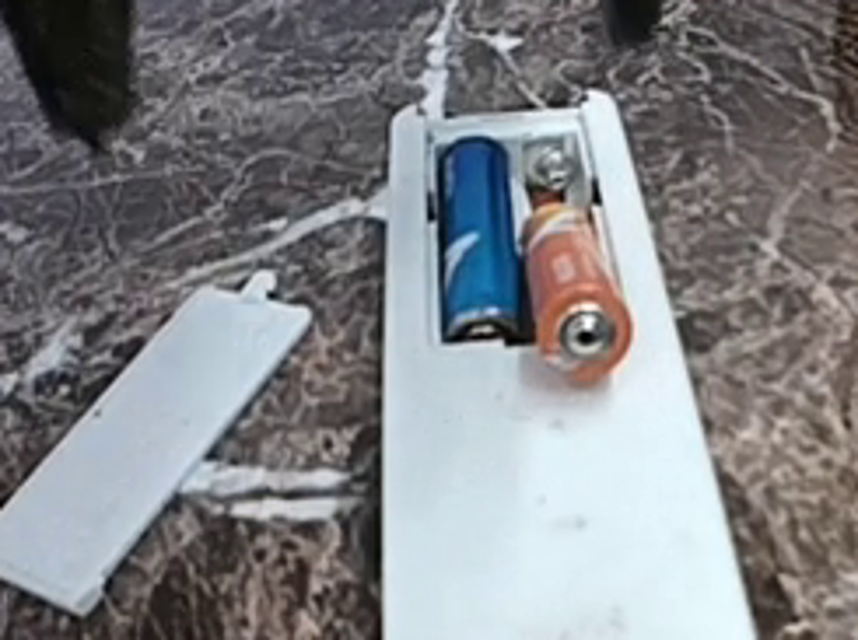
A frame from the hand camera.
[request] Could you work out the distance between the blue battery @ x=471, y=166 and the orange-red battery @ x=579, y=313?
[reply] Just about 46 mm.
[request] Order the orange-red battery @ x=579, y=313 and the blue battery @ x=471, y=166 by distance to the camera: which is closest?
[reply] Pretty sure it's the orange-red battery.
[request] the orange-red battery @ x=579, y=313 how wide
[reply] Somewhere near 10 mm.
